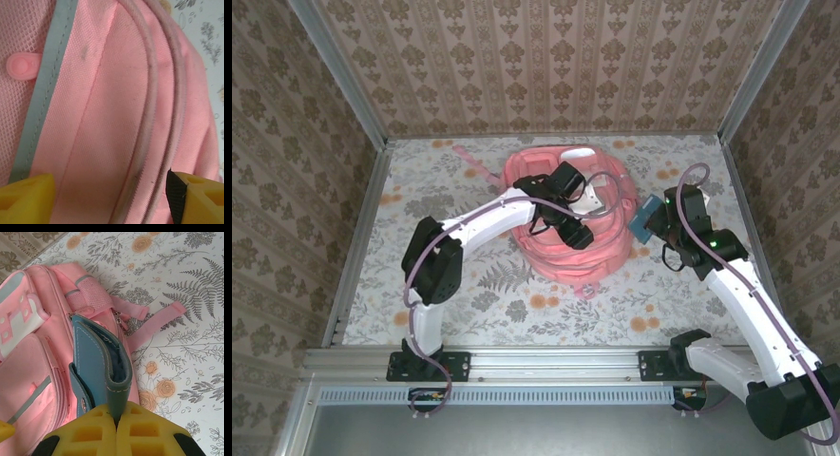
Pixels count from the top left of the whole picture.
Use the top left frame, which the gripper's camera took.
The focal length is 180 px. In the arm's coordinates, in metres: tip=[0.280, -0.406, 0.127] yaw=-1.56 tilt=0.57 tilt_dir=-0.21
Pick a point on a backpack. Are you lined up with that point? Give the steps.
Backpack: at (111, 94)
Where the gripper would land: (110, 179)
Gap right in the image ≈ -0.001 m
Gap up in the image ≈ 0.044 m
Image right, in the arm's axes = (cos(yaw), sin(yaw)) = (cos(-1.56), sin(-1.56)) = (0.011, -1.000)
Image up, in the arm's axes = (-sin(yaw), cos(yaw)) = (1.000, 0.011)
Move = gap right × image right + gap up × image up = -0.001 × (0.011, -1.000) + 0.044 × (1.000, 0.011) = (0.044, 0.001) m
New position = tip + move = (0.280, -0.406) + (0.044, 0.001) = (0.324, -0.405) m
Length of the move = √(0.044² + 0.001²) = 0.044 m
Lined up (within 0.02 m)? 0.044 ≥ 0.02, so no
